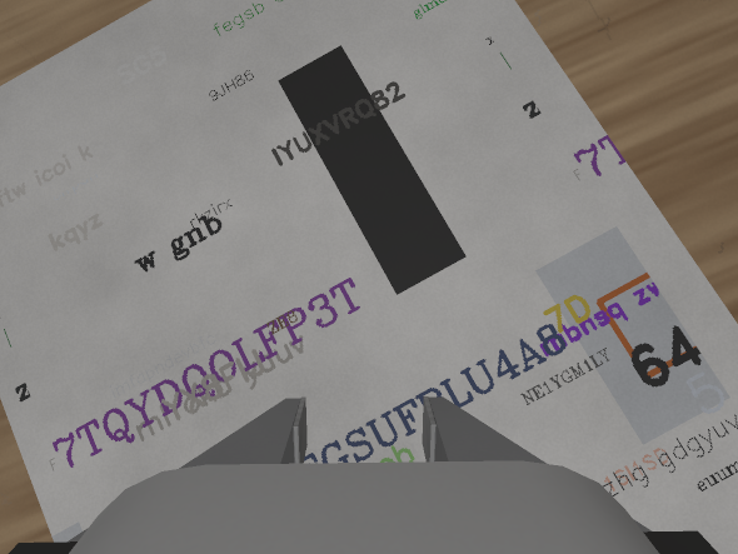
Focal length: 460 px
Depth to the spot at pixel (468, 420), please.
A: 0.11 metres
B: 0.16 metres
A
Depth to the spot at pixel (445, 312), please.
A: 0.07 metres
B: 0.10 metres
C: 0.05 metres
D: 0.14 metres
D
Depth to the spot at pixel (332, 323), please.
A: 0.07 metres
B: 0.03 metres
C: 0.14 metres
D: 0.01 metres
C
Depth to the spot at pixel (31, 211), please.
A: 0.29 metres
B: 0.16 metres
B
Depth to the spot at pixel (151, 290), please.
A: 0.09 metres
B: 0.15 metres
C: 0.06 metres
B
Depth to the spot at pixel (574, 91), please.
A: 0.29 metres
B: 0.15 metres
B
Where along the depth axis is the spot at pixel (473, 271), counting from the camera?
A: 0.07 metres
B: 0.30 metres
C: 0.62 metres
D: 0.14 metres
D
